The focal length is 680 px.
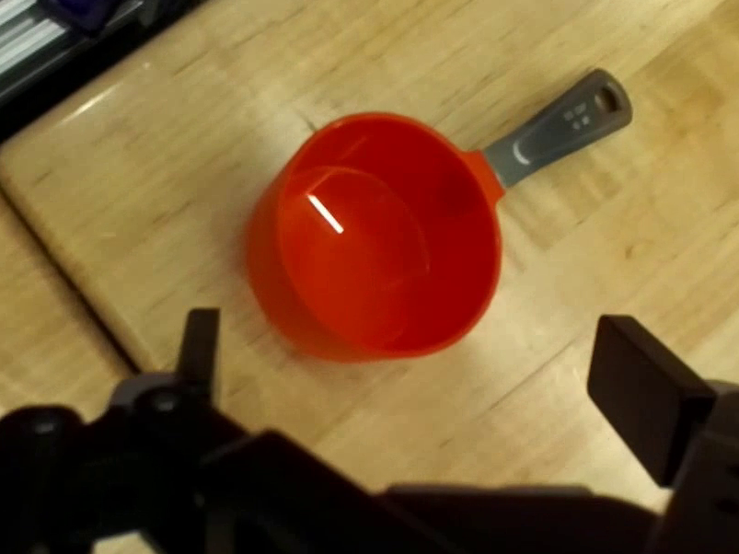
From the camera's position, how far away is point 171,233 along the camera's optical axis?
0.634 ft

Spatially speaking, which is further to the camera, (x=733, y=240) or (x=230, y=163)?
(x=733, y=240)

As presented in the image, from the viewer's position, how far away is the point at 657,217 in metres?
0.228

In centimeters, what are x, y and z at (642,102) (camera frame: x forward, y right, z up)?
(23.0, 8.7, 5.6)

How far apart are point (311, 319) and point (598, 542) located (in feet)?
0.274

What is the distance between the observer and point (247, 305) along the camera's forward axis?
0.197 metres

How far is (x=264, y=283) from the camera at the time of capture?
0.177 m

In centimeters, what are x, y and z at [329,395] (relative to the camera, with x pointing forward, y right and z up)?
(20.0, -1.2, -3.5)

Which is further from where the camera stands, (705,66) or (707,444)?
(705,66)

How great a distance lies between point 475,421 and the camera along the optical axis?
0.209 m

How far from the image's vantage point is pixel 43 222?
186 millimetres

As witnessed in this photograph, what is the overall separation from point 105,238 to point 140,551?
89mm

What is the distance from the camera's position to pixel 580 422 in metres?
0.216

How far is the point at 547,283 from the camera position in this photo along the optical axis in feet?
0.714

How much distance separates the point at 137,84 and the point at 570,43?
138 millimetres

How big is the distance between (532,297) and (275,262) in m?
0.092

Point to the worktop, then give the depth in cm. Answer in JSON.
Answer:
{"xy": [737, 241], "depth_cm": 23.4}

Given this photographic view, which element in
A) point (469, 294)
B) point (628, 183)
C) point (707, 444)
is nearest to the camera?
point (707, 444)

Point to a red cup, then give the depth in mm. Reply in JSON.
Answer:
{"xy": [377, 241], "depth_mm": 205}
